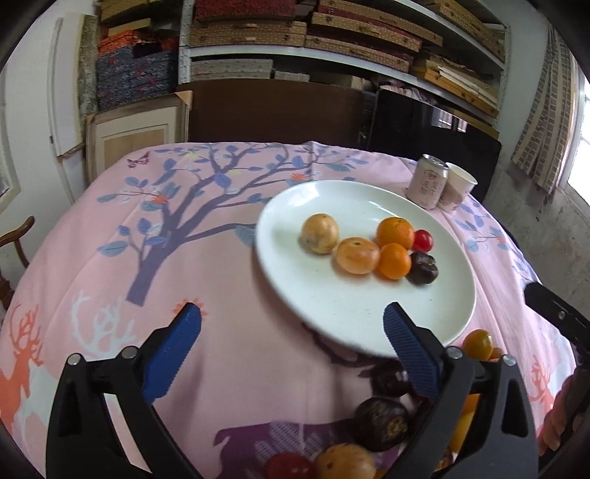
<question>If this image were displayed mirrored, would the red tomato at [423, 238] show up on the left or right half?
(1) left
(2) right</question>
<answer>1</answer>
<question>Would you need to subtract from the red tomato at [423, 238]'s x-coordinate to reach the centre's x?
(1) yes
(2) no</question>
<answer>1</answer>
